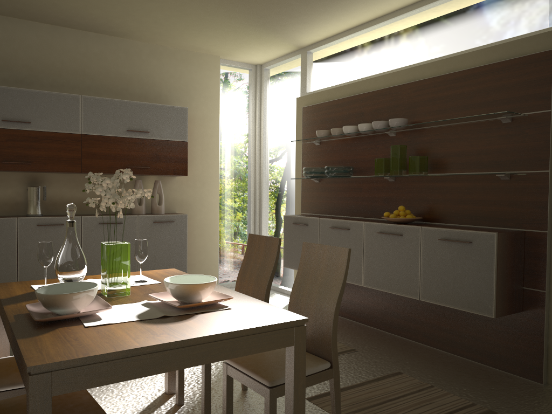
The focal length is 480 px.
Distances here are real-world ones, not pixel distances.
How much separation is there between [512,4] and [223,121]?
3.65m

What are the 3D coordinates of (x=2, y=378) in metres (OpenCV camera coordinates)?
(-1.17, 0.73, 2.05)

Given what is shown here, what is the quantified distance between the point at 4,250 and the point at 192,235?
81.9 inches

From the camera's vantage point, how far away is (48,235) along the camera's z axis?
4.70 m

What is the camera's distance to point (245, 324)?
1806mm

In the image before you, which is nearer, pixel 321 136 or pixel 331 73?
pixel 321 136

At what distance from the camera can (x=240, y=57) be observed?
612cm

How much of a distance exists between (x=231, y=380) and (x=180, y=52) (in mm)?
4448

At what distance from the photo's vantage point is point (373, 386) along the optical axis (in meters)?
3.19

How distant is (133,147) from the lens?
5142 mm

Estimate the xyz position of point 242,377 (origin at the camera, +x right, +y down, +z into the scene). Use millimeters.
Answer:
(-155, 796, 2237)

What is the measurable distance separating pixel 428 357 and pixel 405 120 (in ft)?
6.34

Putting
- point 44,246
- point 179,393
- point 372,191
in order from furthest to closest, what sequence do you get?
point 372,191 > point 179,393 > point 44,246

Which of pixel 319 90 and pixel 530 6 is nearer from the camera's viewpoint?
pixel 530 6

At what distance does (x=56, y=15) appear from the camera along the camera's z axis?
4.70 metres

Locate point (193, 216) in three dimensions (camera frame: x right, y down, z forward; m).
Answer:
(-1.03, 0.12, 5.92)

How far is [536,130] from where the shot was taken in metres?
3.27

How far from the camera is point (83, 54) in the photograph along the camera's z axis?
515cm

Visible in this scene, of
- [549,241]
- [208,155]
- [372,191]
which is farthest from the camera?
[208,155]

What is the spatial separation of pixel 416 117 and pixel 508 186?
1.03 m

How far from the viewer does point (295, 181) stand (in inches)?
222

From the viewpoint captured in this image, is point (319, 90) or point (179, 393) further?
point (319, 90)

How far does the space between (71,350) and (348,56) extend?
4.33 meters
